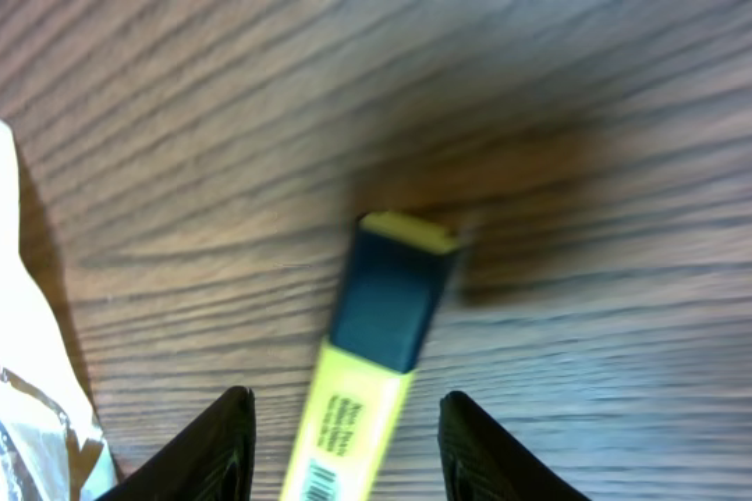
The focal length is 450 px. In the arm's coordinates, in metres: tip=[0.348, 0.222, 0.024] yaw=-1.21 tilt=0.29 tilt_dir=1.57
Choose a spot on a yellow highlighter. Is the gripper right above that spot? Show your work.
Yellow highlighter: pixel (400, 265)
Where the gripper would land: (364, 382)
Error right in the image ≈ 0.006 m
Error up in the image ≈ 0.029 m
Image right, in the arm's axes = (cos(yaw), sin(yaw)) = (cos(-1.21), sin(-1.21)) = (0.353, -0.936)
Image up, in the arm's axes = (-sin(yaw), cos(yaw)) = (0.936, 0.353)
Move = error right · image right + error up · image up = 0.006 · (0.353, -0.936) + 0.029 · (0.936, 0.353) = (0.029, 0.005) m
Goal = tip + move = (0.348, 0.222) + (0.029, 0.005) = (0.377, 0.227) m
Length of the move = √(0.029² + 0.005²) = 0.029 m
Lined up (within 0.02 m)? 0.029 ≥ 0.02, so no
